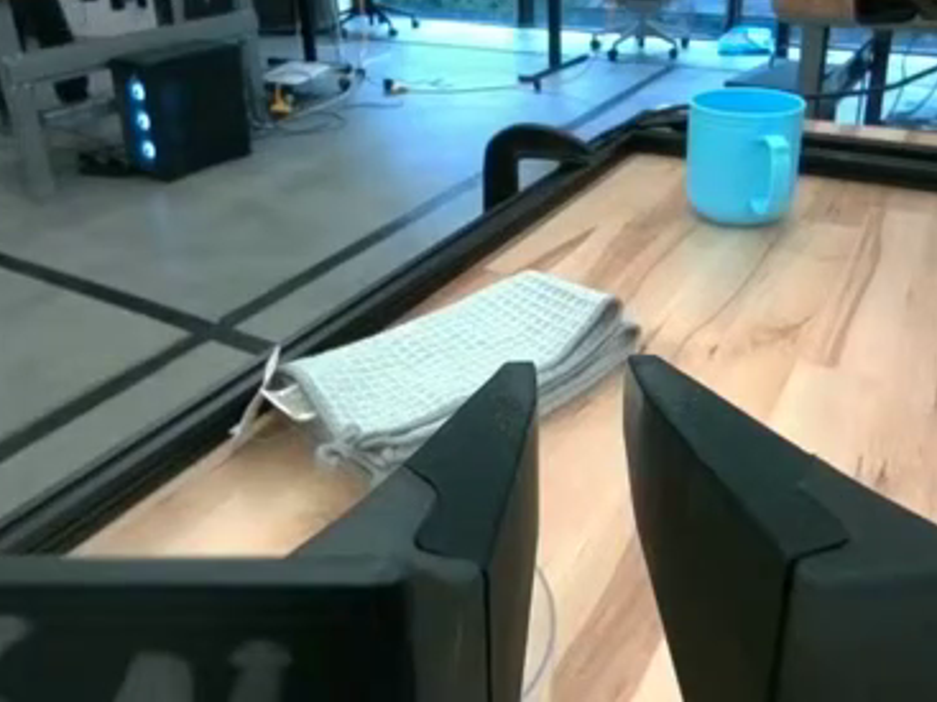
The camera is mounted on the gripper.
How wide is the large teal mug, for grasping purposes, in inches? 3.1 inches
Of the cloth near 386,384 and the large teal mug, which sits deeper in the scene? the large teal mug
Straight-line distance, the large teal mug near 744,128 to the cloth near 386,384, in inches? 13.1 inches
